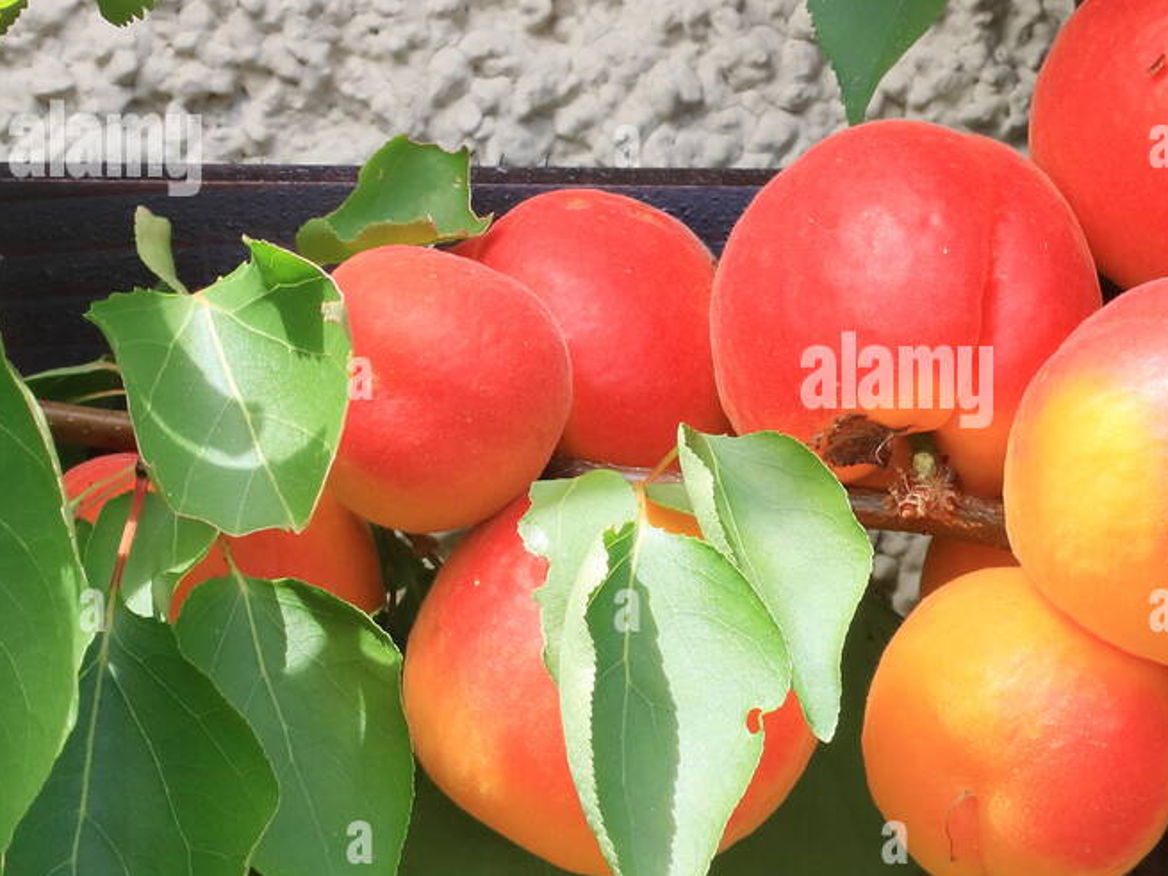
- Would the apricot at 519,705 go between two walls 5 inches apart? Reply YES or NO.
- YES
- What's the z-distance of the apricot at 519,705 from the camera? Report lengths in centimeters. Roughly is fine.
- 40 centimeters.
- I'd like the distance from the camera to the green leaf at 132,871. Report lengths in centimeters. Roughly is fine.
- 39 centimeters from the camera.
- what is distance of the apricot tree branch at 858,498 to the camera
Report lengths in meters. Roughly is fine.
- 0.43 meters.
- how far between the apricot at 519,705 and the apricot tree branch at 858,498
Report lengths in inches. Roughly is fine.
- My estimate is 2 inches.
